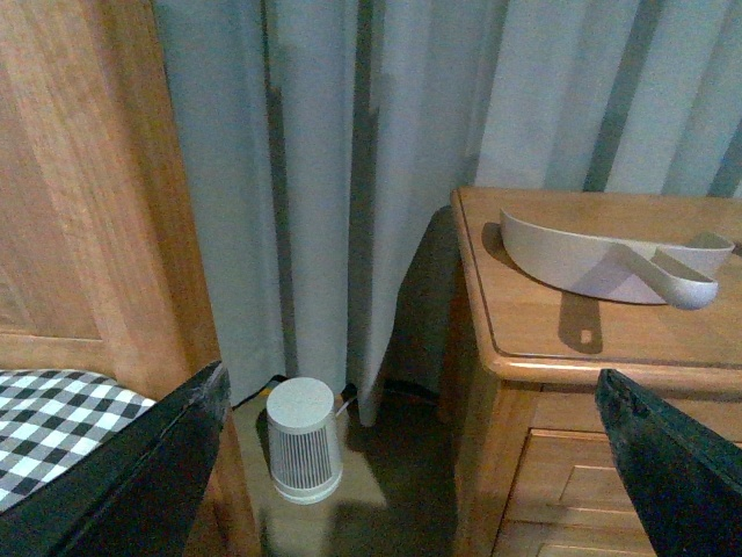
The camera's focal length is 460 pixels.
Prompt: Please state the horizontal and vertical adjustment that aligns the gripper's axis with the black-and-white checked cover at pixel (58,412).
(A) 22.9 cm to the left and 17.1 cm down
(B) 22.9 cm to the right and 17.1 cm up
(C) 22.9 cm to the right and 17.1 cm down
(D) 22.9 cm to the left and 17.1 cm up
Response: (A)

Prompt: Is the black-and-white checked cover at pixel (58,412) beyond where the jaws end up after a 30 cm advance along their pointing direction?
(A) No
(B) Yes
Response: (A)

